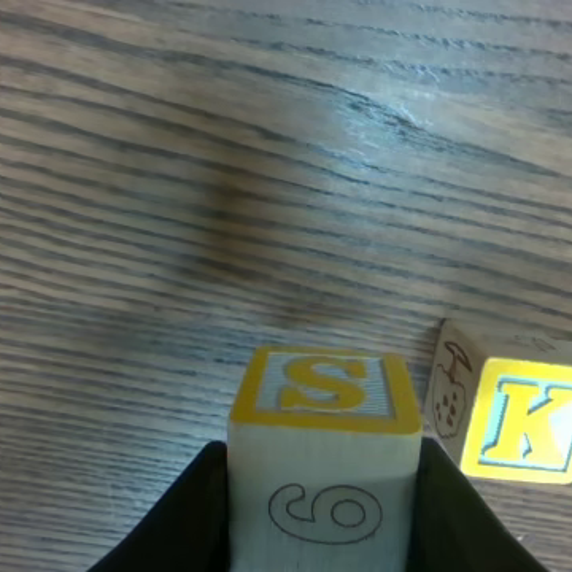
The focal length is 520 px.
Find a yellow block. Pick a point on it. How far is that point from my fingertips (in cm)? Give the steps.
Where the fingertips would meet: pixel (303, 470), depth: about 9.5 cm
Yellow block: pixel (315, 388), depth: about 9.1 cm
Forward = object depth - fingertip depth = 9.1 - 9.5 = -0.4 cm
Right of the fingertips: about 0.2 cm
Down from the fingertips: about -1.6 cm
Distance = sqrt(forward^2 + right^2 + down^2) = sqrt((-0.4)^2 + 0.2^2 + (-1.6)^2) = 1.7 cm
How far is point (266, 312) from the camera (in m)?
0.139
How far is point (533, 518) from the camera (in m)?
0.159
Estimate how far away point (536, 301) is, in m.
0.144
